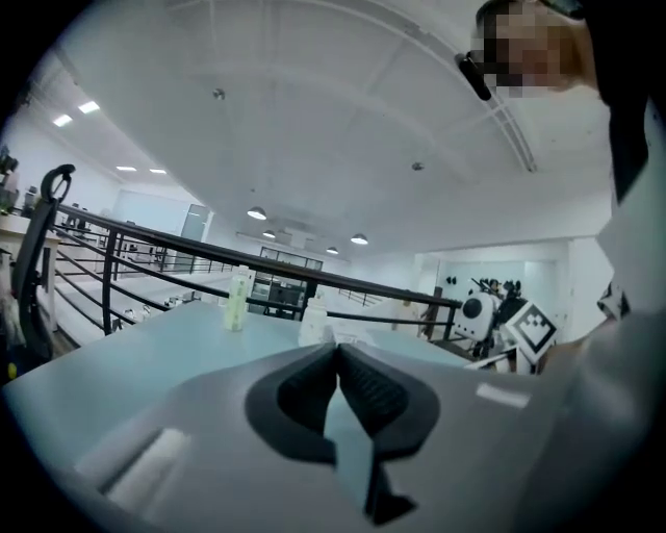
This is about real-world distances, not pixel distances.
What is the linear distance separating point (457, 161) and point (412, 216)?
2.105m

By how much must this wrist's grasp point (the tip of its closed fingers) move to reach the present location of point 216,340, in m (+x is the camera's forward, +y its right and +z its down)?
(0.249, -0.357, 0.163)

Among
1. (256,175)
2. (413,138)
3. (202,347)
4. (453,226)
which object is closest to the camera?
(202,347)

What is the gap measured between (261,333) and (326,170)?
3.927 metres

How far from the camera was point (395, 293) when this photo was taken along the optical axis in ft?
3.408

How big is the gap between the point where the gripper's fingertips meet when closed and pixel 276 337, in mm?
495

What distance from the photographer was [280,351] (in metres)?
0.423

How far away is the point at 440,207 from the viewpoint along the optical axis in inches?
134.41

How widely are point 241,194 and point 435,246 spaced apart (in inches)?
241.94

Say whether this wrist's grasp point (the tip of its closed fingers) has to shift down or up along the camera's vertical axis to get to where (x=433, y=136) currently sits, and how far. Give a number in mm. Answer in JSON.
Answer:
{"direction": "up", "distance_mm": 2264}

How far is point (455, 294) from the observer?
423.9 centimetres

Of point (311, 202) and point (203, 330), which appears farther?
point (311, 202)

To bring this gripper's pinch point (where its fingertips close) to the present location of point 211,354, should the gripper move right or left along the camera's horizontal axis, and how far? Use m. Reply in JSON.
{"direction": "left", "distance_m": 0.322}

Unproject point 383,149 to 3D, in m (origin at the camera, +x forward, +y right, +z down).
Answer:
(2.580, 0.877, -2.267)

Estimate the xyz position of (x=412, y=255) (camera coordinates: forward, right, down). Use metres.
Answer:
(4.582, 2.297, -0.314)

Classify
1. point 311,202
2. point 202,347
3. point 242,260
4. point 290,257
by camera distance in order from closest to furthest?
point 202,347, point 242,260, point 311,202, point 290,257

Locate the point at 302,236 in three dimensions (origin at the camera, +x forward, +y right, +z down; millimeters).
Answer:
(6186, -1455, -1170)

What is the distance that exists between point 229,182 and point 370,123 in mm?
4194

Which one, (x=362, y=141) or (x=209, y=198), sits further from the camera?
(x=209, y=198)

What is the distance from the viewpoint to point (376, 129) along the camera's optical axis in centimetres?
219.2

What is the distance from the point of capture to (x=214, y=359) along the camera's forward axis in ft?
0.929

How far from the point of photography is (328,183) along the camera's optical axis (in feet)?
12.938

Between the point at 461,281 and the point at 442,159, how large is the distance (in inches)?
141.33

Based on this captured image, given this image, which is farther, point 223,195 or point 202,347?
point 223,195

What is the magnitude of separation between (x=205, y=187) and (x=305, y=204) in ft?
10.114

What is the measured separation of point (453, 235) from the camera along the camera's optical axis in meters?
3.054

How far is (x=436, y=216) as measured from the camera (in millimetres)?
3531
